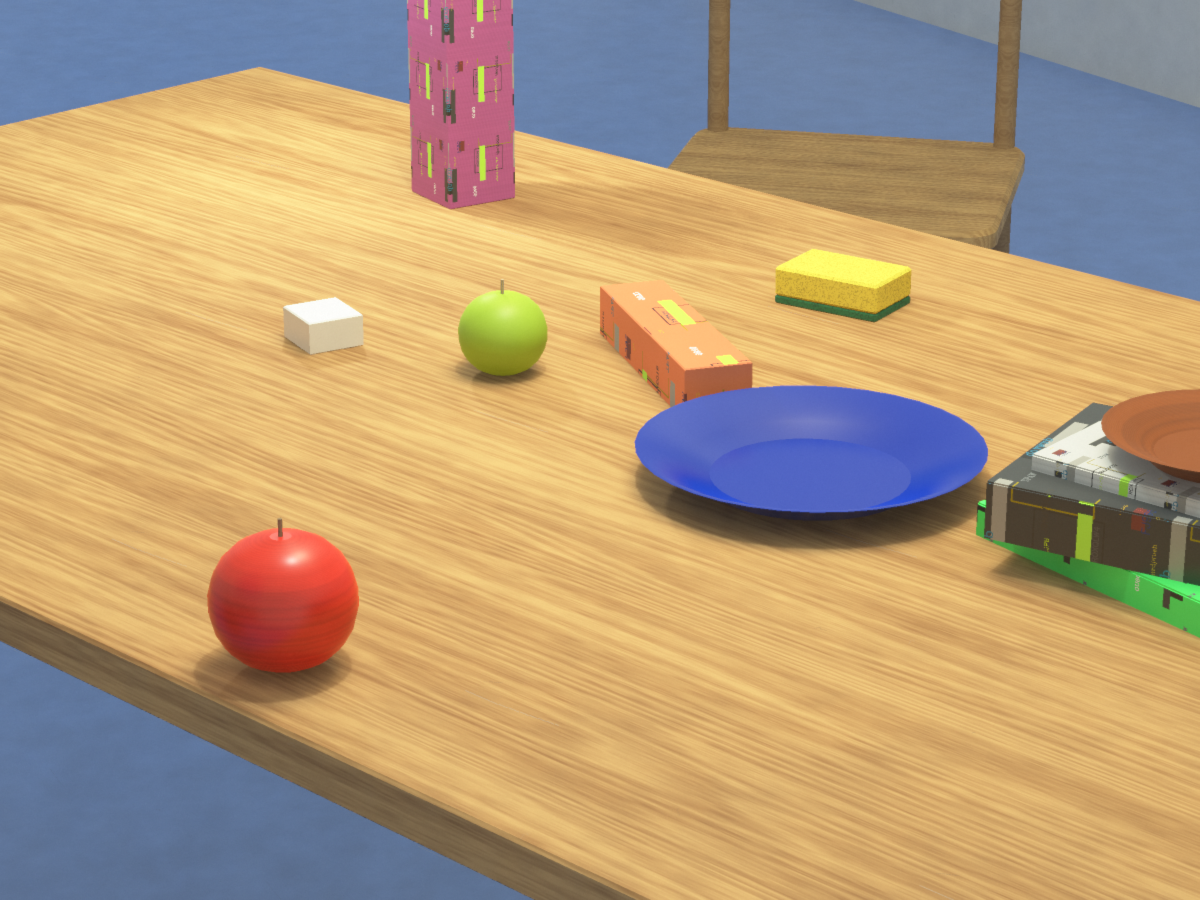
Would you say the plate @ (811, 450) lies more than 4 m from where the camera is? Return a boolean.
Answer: false
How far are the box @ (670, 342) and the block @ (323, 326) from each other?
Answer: 0.26 m
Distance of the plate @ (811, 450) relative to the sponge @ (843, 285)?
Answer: 0.29 m
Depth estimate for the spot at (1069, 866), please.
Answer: 1.38 m
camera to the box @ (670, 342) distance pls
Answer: 1.97 m
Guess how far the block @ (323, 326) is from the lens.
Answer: 2.06 m
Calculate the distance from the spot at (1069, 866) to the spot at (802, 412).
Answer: 0.59 m
